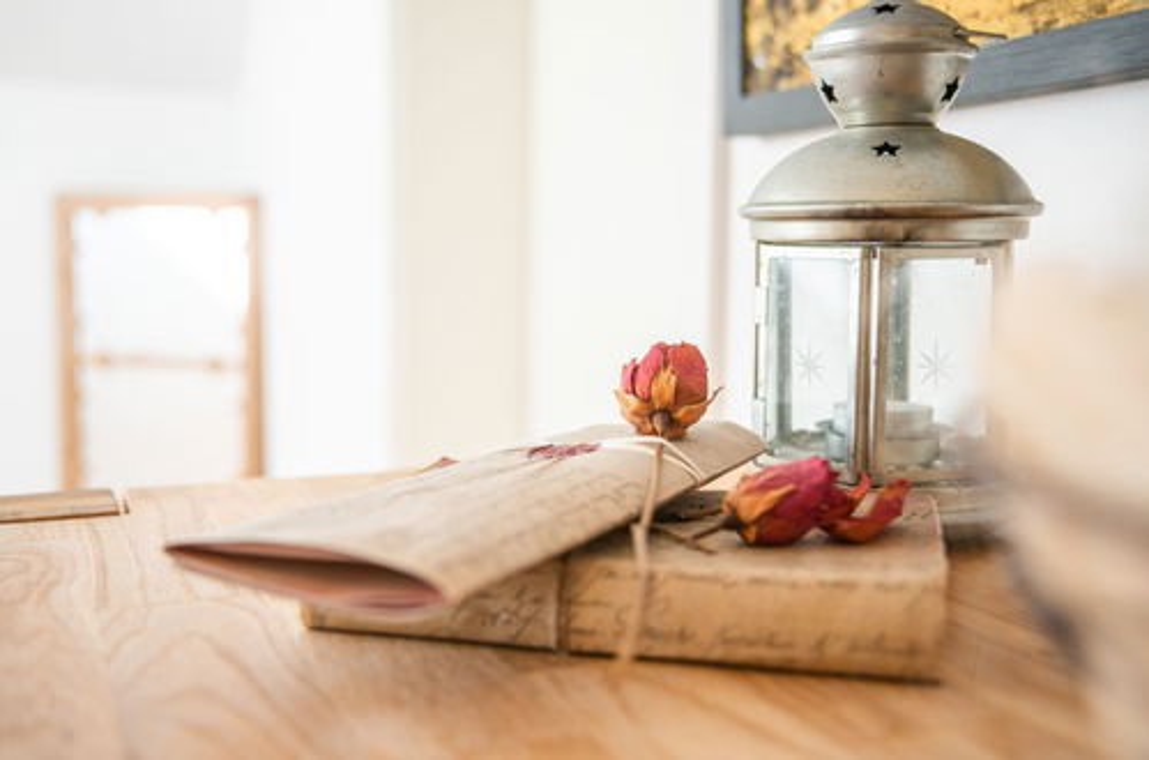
**Question:** How far off is the surface at (1007, 90) from the lantern dome top at (892, 190) in millimetres?
**Answer:** 179 millimeters

**Question:** Compute the depth of the lantern dome top at (892, 190) in camera coordinates. (in millimetres)
**Answer:** 715 millimeters

**Question:** From the viewpoint of this shot, is the surface at (827, 634) under 300 millimeters away? Return a boolean.
**Answer:** false

**Question:** Which of these is closer to the viewer: the surface at (984, 266) or the surface at (1007, 90)?
**Answer:** the surface at (984, 266)

**Question:** Find out if the surface at (813, 358) is farther than 380 millimeters from the camera
Return a boolean.
**Answer:** true

